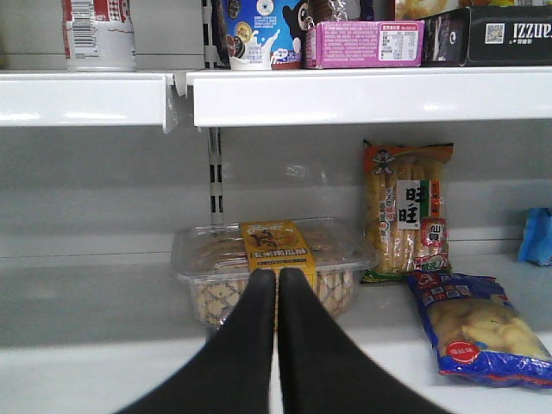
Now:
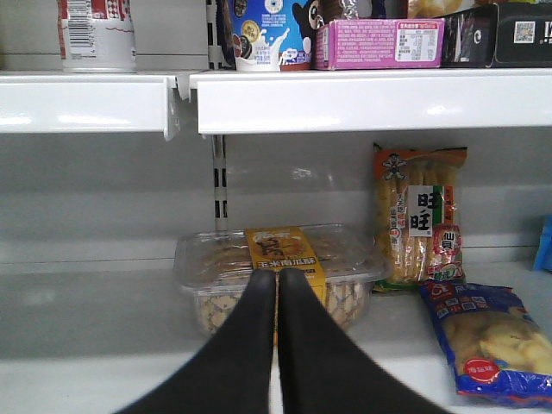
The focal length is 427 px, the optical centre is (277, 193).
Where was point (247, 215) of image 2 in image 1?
[242, 209]
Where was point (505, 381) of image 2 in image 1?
[484, 362]
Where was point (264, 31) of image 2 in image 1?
[256, 32]
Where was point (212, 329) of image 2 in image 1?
[208, 317]
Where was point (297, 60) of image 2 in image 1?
[288, 60]
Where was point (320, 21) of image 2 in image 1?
[311, 22]
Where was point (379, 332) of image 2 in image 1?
[367, 319]
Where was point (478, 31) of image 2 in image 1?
[453, 32]
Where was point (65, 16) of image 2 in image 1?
[69, 18]
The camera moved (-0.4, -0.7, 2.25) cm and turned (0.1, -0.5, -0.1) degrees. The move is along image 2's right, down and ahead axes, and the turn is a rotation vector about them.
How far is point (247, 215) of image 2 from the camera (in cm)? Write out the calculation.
Match in image 1: (242, 209)
Lens distortion: small
Corrected for the turn = (242, 209) rotated by (-0.1, 0.5, 0.1) degrees = (246, 210)
Disparity in y = 210 - 215 = -5 px, too small to triangulate
Depth by eye ≈ 65.0 cm
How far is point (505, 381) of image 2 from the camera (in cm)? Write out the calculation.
Match in image 1: (484, 362)
Lens distortion: small
Corrected for the turn = (484, 362) rotated by (-0.1, 0.5, 0.1) degrees = (488, 364)
Disparity in x = 488 - 505 = -17 px
Pixels from centre = 488 - 277 = 211 px
Depth = (focal length × move right - pixels from centre × move ahead) / disparity = (427 × (-0.4) - 211 × 2.25) / (-17) = (-170.8 - 474.75) / (-17) = -645.55 / (-17) = 38.0 cm
